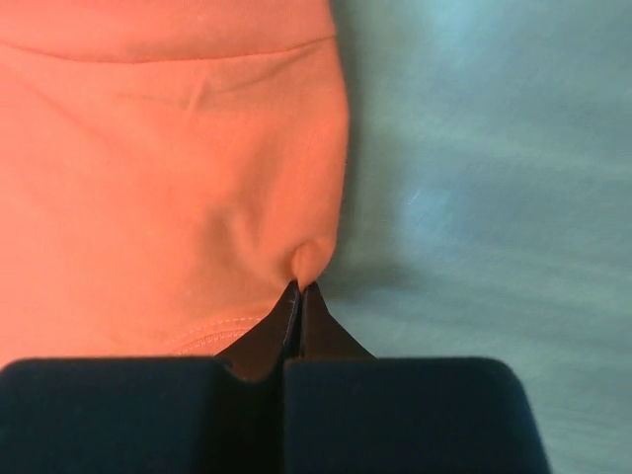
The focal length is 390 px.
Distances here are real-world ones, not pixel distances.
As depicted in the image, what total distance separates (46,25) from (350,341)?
13.3cm

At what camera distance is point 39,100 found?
0.133 metres

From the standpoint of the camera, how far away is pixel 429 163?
130 mm

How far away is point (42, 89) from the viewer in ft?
0.429

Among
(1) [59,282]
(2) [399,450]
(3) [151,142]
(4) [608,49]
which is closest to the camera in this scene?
(2) [399,450]

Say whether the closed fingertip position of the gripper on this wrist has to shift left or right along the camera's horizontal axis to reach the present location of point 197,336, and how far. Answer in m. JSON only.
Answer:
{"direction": "left", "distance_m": 0.047}

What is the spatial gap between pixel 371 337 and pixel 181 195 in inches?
3.79

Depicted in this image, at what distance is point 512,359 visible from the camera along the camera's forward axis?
0.164m

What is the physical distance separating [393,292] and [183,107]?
10.2 centimetres

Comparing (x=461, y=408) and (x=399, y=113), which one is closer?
(x=461, y=408)

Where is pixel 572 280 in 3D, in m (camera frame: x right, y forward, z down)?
(0.095, 0.144, 0.016)

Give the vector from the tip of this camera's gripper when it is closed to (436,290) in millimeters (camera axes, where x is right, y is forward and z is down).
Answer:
(53, 3, 1)

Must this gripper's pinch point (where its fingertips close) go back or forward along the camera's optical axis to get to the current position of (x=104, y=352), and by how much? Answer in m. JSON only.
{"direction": "forward", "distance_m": 0.037}

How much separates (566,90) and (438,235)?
5.9 centimetres

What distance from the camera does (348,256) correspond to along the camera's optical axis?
0.149m

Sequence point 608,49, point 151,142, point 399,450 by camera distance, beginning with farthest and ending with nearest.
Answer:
point 151,142
point 608,49
point 399,450

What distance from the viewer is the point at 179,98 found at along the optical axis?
0.126 meters

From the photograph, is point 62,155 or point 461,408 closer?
point 461,408

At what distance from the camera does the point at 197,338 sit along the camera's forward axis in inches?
6.71

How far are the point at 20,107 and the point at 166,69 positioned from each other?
0.189 feet

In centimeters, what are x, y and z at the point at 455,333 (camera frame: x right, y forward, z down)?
(5.7, 16.1, 3.9)

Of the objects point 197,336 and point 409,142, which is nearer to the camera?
point 409,142

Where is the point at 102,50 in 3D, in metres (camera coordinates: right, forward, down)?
(-0.070, 0.123, -0.060)

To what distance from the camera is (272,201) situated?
13.7 cm

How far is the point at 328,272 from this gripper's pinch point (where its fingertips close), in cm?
1.3

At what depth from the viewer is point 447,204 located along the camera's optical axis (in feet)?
0.446

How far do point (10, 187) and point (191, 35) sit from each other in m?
0.097
